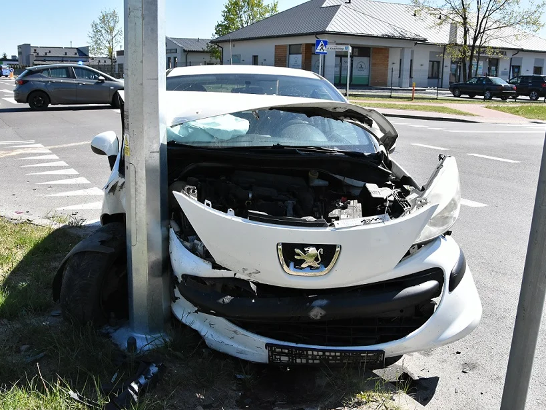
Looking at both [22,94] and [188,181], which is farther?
[22,94]

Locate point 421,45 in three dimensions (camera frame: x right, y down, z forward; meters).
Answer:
(13.24, -14.22, 49.00)

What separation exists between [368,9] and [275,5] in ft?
63.3

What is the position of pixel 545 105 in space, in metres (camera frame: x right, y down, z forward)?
(15.03, -5.50, 30.26)

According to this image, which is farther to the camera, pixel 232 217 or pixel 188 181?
pixel 188 181

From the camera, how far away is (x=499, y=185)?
846 cm

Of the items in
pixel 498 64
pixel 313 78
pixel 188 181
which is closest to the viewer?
pixel 188 181

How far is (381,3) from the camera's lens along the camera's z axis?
5168cm

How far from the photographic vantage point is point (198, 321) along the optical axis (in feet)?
9.94

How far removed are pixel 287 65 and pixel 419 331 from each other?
4519 centimetres

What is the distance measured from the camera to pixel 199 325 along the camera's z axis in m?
3.02

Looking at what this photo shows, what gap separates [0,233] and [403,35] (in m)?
46.0

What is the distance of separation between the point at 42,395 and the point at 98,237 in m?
1.13

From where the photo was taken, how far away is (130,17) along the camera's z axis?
2.86m

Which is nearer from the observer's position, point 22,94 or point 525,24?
point 22,94

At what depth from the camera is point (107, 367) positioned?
2.95 meters

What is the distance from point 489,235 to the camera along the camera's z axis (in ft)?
19.4

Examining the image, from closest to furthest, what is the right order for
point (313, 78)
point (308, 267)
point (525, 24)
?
point (308, 267), point (313, 78), point (525, 24)

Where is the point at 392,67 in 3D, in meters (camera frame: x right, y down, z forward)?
(10.34, -11.93, 47.46)

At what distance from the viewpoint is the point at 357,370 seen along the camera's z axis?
9.98 ft

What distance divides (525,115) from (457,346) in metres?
22.2

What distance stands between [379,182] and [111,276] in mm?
1920

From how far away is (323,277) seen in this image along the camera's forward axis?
108 inches
